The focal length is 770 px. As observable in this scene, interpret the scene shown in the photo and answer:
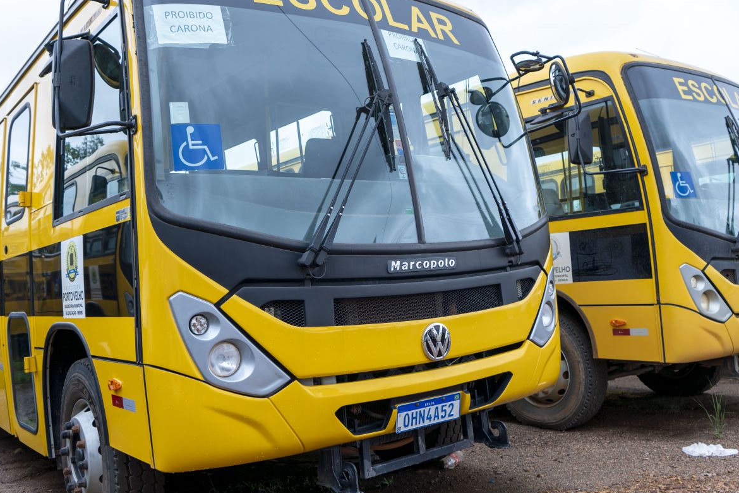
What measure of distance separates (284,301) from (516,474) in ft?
7.81

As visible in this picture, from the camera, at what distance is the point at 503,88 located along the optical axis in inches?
181

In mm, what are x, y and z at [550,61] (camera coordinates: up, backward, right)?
(1249, -5196, 1222)

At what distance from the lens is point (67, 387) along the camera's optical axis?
4130 mm

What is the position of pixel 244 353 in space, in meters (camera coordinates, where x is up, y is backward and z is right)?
(-0.42, -3.09, -0.50)

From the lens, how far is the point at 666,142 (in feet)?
18.7

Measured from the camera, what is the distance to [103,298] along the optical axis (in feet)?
11.8

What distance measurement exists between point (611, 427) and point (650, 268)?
1.42m

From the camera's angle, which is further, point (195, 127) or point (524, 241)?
point (524, 241)

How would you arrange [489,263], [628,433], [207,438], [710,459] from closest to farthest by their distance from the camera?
[207,438] < [489,263] < [710,459] < [628,433]

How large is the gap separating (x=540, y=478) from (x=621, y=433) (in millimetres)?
1515

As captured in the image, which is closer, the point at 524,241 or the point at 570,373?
the point at 524,241

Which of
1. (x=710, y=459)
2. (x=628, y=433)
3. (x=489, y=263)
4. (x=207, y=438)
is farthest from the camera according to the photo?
(x=628, y=433)

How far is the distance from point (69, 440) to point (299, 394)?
5.41 ft

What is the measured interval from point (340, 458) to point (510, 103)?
7.75 feet

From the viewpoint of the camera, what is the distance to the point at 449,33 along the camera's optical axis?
4442 mm

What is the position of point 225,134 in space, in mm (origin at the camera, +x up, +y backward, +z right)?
(483, -3332, -622)

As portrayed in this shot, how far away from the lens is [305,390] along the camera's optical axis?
3178 millimetres

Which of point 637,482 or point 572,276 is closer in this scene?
point 637,482

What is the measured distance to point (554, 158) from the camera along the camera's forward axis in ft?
21.2

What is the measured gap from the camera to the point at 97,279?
364 cm

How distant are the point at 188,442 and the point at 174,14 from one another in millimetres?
1842

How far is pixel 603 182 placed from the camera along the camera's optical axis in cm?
596
